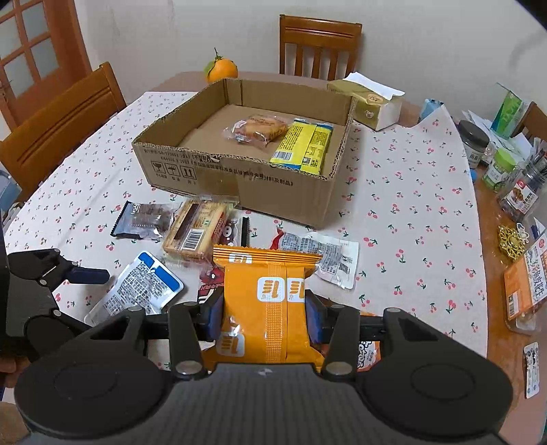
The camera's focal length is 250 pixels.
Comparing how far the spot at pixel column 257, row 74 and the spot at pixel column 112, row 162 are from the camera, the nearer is the spot at pixel column 112, row 162.
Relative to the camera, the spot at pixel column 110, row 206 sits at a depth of 0.327 m.
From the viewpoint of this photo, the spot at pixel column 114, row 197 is 0.337 m away.
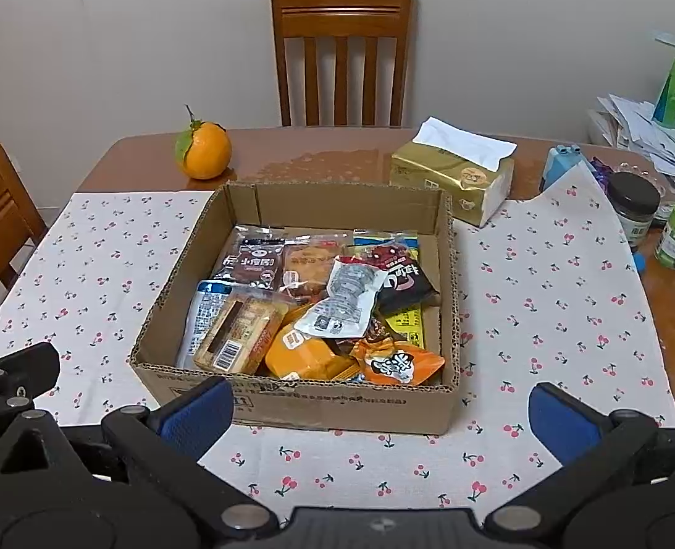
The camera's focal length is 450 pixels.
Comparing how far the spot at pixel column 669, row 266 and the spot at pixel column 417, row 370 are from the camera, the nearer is the spot at pixel column 417, row 370.
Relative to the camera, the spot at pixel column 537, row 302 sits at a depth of 0.456 m.
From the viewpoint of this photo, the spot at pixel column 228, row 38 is 1.219 m away.
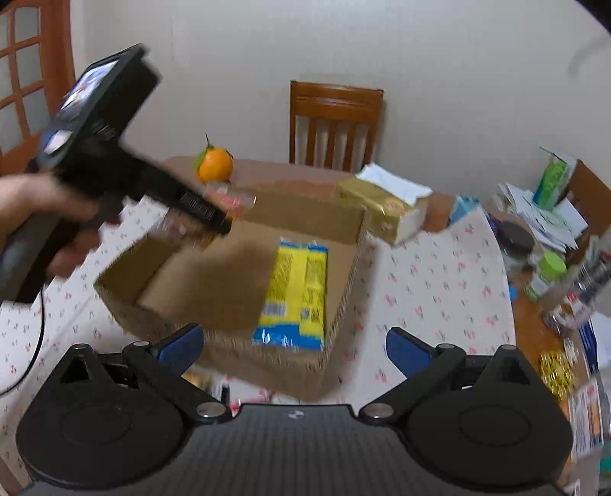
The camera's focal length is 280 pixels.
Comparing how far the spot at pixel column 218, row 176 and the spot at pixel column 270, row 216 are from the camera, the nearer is the spot at pixel column 270, row 216.
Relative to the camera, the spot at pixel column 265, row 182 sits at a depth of 0.579 m.
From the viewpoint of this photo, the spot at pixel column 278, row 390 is 0.245 m away.
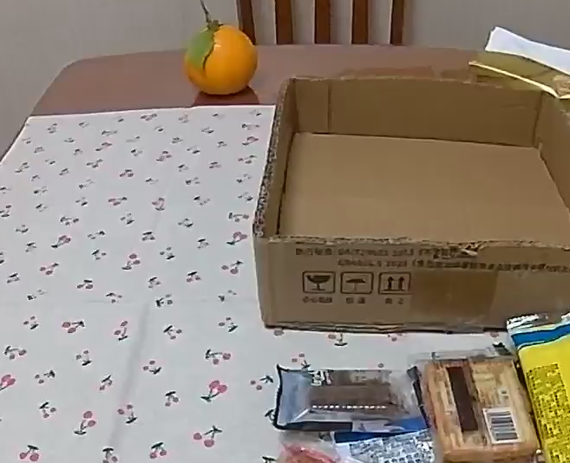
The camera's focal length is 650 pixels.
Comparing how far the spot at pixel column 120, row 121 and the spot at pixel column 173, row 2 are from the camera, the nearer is the spot at pixel column 120, row 121.
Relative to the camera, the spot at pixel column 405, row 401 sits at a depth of 0.374 m.
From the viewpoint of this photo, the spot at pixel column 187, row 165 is 0.607 m away.
